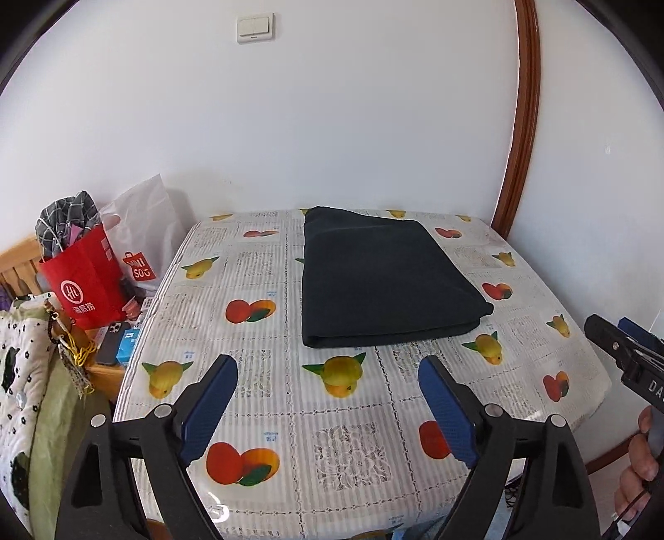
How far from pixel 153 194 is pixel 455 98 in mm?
776

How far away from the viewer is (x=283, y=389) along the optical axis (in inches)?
10.98

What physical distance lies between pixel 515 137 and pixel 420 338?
692 millimetres

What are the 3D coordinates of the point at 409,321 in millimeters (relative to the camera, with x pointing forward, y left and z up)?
(337, -114, -51)

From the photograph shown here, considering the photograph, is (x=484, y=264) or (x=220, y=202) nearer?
(x=484, y=264)

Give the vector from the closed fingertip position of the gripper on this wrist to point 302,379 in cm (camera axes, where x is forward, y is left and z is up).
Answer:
(16.3, 3.0, -8.0)

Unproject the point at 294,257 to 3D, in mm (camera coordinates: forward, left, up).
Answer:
(490, 63, 53)

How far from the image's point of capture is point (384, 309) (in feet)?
1.18

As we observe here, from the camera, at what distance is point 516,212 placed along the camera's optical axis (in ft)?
2.15

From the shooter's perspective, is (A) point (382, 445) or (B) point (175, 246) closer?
(A) point (382, 445)

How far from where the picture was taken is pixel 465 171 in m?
0.60

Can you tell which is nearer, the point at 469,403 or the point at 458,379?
the point at 469,403

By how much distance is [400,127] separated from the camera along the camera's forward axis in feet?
1.67

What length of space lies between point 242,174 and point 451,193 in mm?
582

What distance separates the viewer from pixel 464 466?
0.20m

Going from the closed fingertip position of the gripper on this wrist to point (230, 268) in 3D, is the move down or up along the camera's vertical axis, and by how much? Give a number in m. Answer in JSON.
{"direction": "up", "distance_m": 0.065}

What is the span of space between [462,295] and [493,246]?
1.090ft

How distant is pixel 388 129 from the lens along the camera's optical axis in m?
0.51

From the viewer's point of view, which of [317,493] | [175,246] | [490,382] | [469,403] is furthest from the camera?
[175,246]

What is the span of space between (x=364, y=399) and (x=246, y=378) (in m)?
0.14

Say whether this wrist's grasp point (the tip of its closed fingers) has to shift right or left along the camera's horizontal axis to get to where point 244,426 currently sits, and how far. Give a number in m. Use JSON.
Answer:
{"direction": "left", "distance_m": 0.092}

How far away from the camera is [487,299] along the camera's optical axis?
413mm

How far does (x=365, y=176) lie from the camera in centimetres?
60.3

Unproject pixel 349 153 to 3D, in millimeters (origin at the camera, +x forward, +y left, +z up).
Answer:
(555, -54, 318)

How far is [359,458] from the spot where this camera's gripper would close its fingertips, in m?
0.17

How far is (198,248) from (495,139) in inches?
32.73

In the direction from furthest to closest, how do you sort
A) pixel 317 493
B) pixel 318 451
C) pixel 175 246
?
pixel 175 246, pixel 318 451, pixel 317 493
